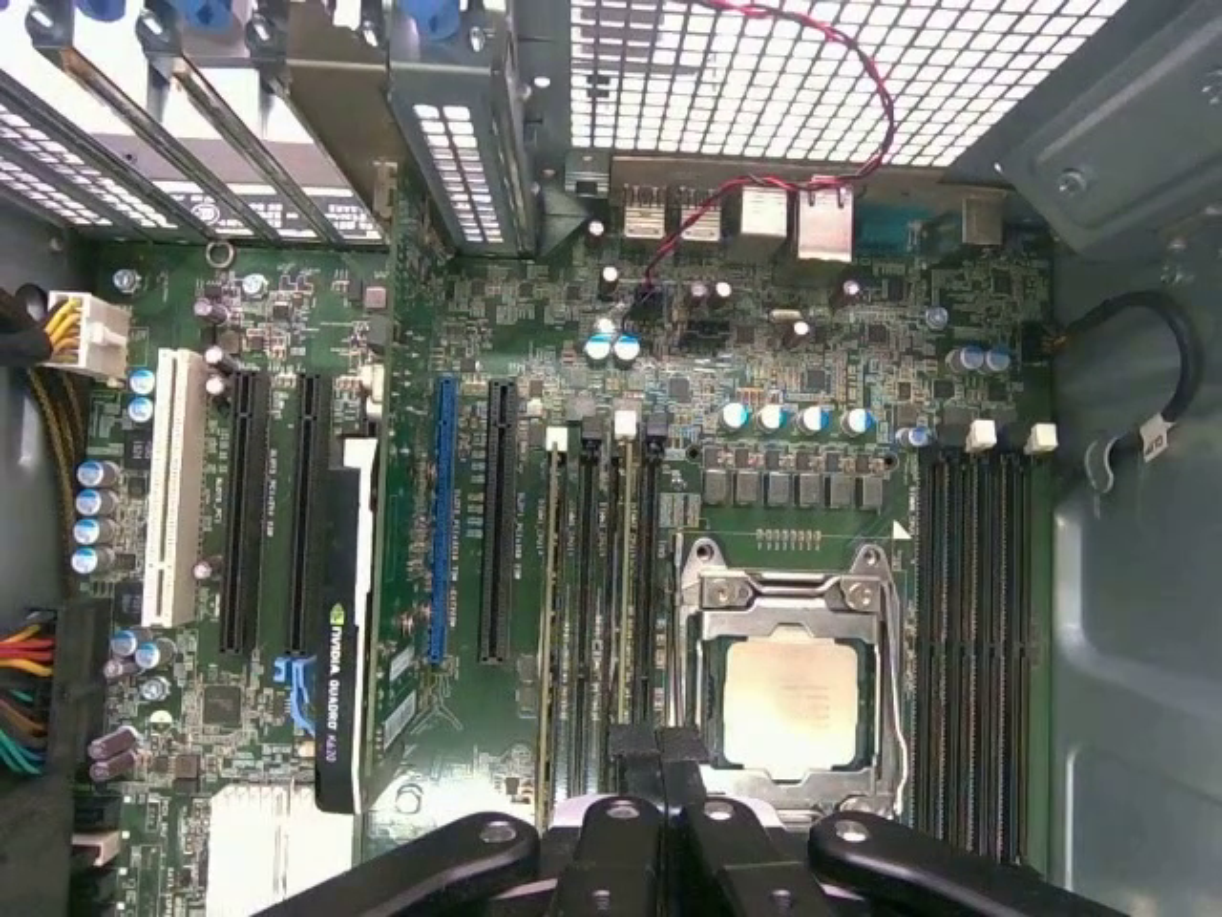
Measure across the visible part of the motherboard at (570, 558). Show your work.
Real size: about 30.9 cm
Endpoints: (92, 558), (1039, 558)
Size in the image = 1039 - 92 = 947 px
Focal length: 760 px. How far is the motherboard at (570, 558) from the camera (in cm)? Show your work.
Depth = focal length * real size / size in the image = 760 * 30.9 / 947 = 24.8 cm
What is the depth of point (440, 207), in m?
0.212
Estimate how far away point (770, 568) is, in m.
0.252
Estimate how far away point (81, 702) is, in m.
0.228
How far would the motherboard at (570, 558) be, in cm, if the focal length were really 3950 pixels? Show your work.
Depth = focal length * real size / size in the image = 3950 * 30.9 / 947 = 128.9 cm
